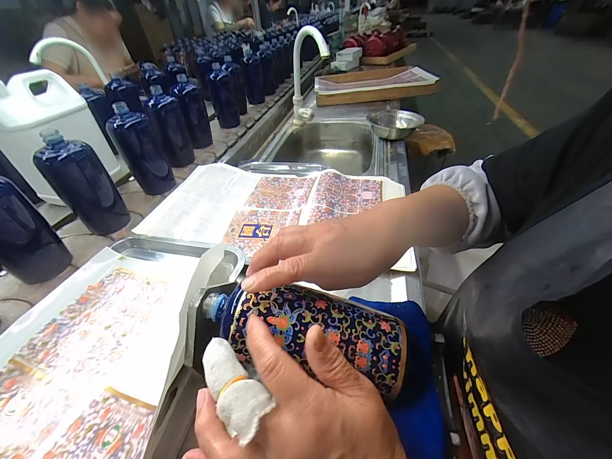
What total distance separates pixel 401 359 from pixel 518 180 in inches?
8.70

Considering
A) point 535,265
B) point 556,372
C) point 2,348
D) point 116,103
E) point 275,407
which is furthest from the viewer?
point 116,103

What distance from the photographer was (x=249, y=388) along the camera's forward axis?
16.8cm

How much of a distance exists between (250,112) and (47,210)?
2.434ft

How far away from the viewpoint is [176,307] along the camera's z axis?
0.337 meters

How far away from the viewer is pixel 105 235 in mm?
519

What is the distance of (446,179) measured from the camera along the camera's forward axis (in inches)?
12.69

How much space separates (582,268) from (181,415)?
1.151ft

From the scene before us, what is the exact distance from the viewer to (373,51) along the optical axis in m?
1.749

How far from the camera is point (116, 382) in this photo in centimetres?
28.1

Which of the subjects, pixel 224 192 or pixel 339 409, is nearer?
pixel 339 409

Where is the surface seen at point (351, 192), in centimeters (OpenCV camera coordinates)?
(10.2, -8.3, 58.3)

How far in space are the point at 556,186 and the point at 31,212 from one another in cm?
67.1

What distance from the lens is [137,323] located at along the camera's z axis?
1.116ft

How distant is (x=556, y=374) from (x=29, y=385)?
1.546 ft

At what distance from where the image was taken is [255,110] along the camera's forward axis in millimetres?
1101

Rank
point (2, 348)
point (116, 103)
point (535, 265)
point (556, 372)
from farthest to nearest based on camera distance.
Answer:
point (116, 103), point (2, 348), point (535, 265), point (556, 372)

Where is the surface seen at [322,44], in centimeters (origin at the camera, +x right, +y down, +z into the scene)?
(4.4, -50.7, 71.8)

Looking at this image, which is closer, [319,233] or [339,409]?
[339,409]

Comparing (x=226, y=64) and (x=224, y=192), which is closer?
(x=224, y=192)

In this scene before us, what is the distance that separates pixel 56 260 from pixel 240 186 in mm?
364

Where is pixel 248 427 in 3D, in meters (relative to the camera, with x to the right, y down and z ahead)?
(-0.033, 0.115, 0.153)

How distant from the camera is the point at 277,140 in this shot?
2.858 feet
